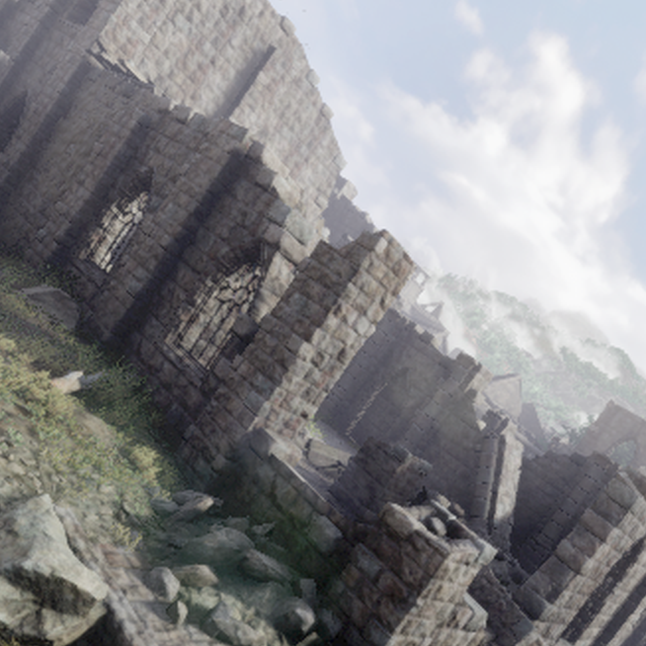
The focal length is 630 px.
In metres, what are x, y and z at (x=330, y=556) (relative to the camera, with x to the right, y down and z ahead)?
(0.14, 3.84, 9.86)

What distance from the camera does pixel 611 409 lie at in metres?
42.6

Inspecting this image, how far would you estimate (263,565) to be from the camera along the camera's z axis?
347 inches

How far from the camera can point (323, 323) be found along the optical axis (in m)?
11.8

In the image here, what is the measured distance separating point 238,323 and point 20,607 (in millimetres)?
7851

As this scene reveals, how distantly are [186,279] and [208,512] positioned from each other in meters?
6.42

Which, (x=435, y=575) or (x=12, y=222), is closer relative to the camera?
(x=435, y=575)

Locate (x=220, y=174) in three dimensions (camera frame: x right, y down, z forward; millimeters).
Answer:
(-2268, -3236, 15569)

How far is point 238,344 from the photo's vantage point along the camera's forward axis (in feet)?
43.7

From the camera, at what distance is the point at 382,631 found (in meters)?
8.46

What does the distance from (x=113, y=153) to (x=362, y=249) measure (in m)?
10.00

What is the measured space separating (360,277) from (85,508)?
6.10 m

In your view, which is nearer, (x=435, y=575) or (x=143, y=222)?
(x=435, y=575)

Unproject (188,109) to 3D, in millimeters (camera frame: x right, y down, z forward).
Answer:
(-3377, -5336, 17988)

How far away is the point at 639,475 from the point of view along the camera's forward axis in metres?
14.3

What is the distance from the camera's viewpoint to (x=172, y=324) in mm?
14891

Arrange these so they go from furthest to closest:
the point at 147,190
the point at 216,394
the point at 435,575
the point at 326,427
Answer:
the point at 326,427 > the point at 147,190 > the point at 216,394 > the point at 435,575

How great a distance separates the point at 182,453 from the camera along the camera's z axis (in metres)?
12.5

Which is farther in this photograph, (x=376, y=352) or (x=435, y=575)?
(x=376, y=352)

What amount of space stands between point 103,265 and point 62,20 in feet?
35.9

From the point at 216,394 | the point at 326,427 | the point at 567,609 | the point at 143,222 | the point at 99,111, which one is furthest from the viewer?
the point at 326,427

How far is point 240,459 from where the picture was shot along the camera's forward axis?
11.9 meters

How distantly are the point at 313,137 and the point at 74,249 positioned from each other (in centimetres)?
1352
